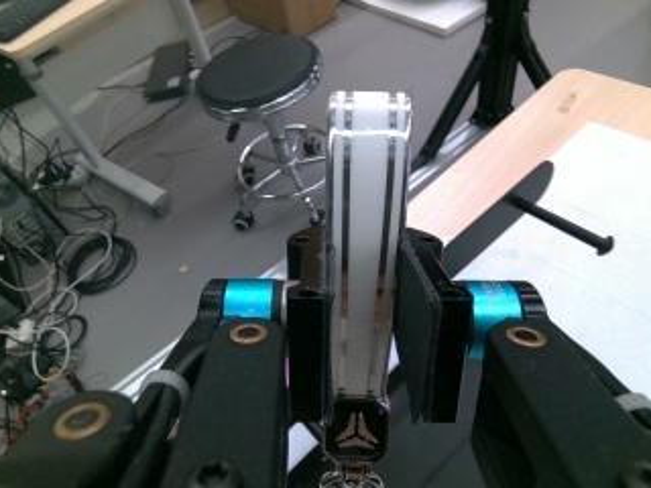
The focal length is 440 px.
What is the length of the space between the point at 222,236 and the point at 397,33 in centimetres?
124.1

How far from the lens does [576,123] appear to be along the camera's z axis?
20.30 inches

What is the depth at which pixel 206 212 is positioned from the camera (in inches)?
56.20

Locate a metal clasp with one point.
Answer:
[352,476]

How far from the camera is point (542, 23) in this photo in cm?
173.1

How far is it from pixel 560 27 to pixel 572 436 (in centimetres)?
204.8

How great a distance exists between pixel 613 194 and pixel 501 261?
135mm

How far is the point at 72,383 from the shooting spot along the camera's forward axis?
43.67 inches

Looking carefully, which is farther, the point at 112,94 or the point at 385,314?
the point at 112,94

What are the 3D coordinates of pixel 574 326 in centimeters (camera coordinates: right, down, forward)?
(19.6, 6.5, 34.9)

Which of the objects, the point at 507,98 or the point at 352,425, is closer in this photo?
the point at 352,425

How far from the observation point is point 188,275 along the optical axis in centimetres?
127.7

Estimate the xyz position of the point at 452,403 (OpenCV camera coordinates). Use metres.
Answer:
(0.023, 0.029, 0.082)

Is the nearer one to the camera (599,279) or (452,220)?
(599,279)

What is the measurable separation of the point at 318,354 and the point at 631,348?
345mm

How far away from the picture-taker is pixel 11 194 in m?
1.27

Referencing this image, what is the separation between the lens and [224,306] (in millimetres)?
84

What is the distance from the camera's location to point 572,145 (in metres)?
0.47

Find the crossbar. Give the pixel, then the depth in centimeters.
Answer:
[564, 224], 19.2 centimeters
